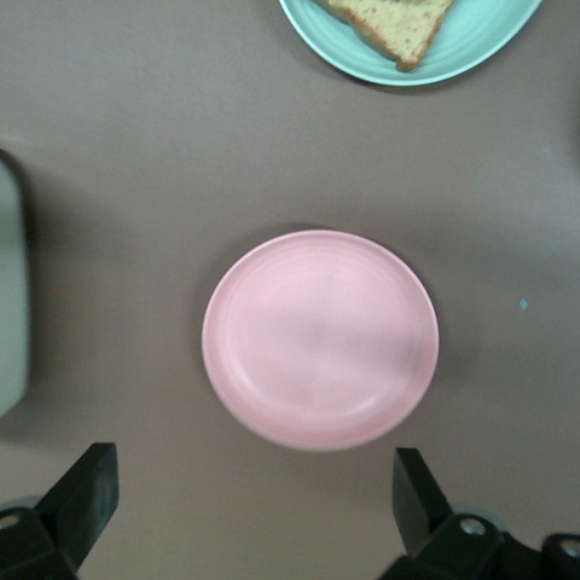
Query: what in-plane offset gets the end effector aligned with the light blue plate at (x=479, y=27) in the wrist cam view
Spell it out.
Result: Six inches right; nine inches up
Query: Do I correct left or right to get aligned with the pink plate at (x=320, y=337)?
Result: Right
Query: How far must I push the gripper forward so the fingertips line up with the light blue plate at (x=479, y=27)? Spell it out.
Result: Seven inches
Query: how far forward must the claw go to be level with the pink plate at (x=320, y=337)
Spell it out.
Result: Ten inches
